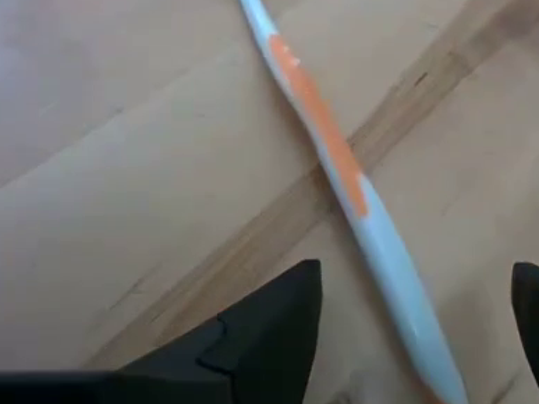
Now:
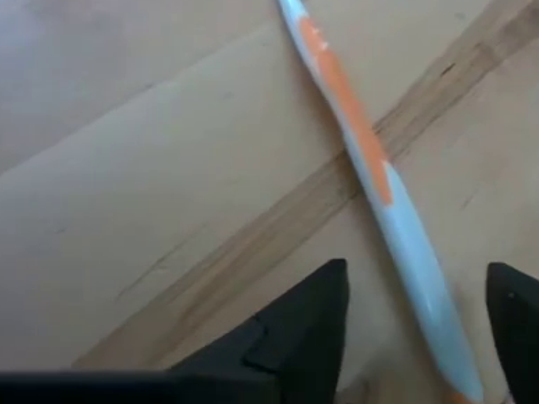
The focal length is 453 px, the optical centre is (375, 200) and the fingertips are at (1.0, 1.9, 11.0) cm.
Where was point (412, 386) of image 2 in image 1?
[396, 396]
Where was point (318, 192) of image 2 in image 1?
[294, 208]
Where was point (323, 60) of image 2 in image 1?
[295, 77]
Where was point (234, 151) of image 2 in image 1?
[209, 173]
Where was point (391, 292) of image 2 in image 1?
[372, 303]
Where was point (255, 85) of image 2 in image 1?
[228, 106]
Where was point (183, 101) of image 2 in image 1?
[157, 128]
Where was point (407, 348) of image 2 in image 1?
[389, 359]
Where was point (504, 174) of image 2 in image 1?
[482, 180]
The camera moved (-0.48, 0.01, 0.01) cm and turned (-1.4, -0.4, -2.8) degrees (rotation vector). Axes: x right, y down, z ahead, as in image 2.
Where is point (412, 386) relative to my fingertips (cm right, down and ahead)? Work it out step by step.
In image 1: (396, 396)
Lens distortion: small
Corrected for the turn = (396, 396) rotated by (1.4, 0.4, 2.8) degrees = (390, 384)
Shift in x = 390 - 412 = -22 px
Pixels from centre = 390 - 375 = 15 px
Depth = (focal length * move right - pixels from centre * move ahead) / shift = (453 * (-0.48) - 15 * 0.01) / (-22) = (-217.44 - 0.15) / (-22) = -217.59 / (-22) = 9.9 cm
Right of the camera = (x - centre x) * depth / focal length = (412 - 375) * 9.9 / 453 = 0.8 cm
Down from the camera = (y - centre y) * depth / focal length = (386 - 200) * 9.9 / 453 = 4.1 cm
Offset = (right, down, depth) - fingertips = (0.8, 4.1, 9.9) - (1.0, 1.9, 11.0) = (-0.2, 2.2, -1.1) cm
Between the fingers? maybe
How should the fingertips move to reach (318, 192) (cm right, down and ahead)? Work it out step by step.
In image 1: (294, 208)
Lens distortion: small
Corrected for the turn = (294, 208) rotated by (1.4, 0.4, 2.8) degrees = (297, 193)
Shift in x = 297 - 318 = -21 px
Pixels from centre = 297 - 375 = -78 px
Depth = (focal length * move right - pixels from centre * move ahead) / shift = (453 * (-0.48) - (-78) * 0.01) / (-21) = (-217.44 - (-0.78)) / (-21) = -216.66 / (-21) = 10.3 cm
Right of the camera = (x - centre x) * depth / focal length = (318 - 375) * 10.3 / 453 = -1.3 cm
Down from the camera = (y - centre y) * depth / focal length = (192 - 200) * 10.3 / 453 = -0.2 cm
Offset = (right, down, depth) - fingertips = (-1.3, -0.2, 10.3) - (1.0, 1.9, 11.0) = (-2.3, -2.1, -0.7) cm
Between the fingers? no
